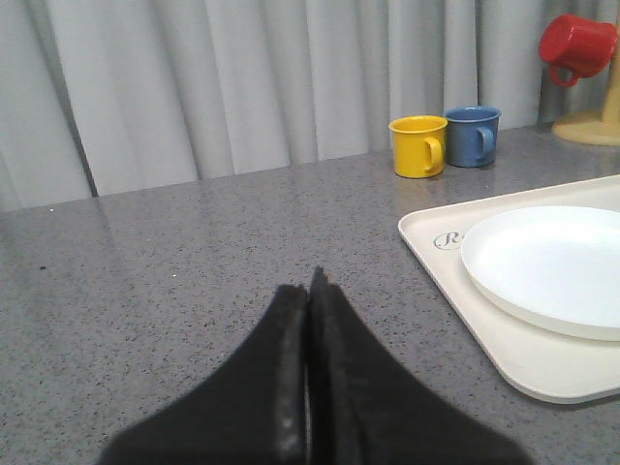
Which way does the blue mug need to move relative to the camera to reach the tray at column 554, row 367, farther or closer?
Closer.

The round white plate at column 543, row 262 is the target. Does the blue mug need to go farther from the camera or closer to it to reach it? Answer with one word.
Closer.

Is a gripper opening of 5 centimetres too small to fit around the blue mug? Return a boolean.
True

On the screen, which way vertically is the blue mug from the round white plate at column 543, row 262? Up or down?
Up.

Please state whether the tray at column 554, row 367 is down or up from the blue mug in the image frame.
Down.

